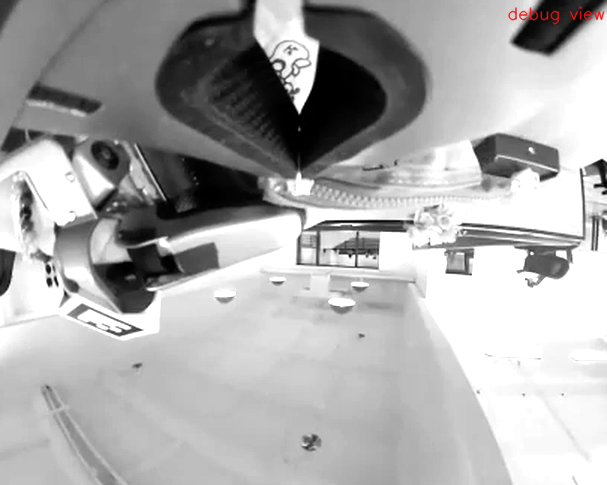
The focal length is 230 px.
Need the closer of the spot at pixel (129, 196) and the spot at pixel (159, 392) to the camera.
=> The spot at pixel (129, 196)
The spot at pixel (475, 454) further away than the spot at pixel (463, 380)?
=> No
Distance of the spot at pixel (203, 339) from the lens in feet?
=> 16.1 feet
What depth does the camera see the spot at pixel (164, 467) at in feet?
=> 5.1 feet
